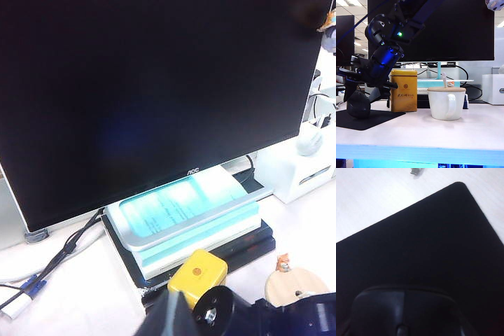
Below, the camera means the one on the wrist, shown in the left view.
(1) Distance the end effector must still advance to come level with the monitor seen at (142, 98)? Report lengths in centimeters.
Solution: The monitor seen at (142, 98): 35.3 centimetres.
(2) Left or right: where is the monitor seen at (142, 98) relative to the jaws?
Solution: I'm going with left.
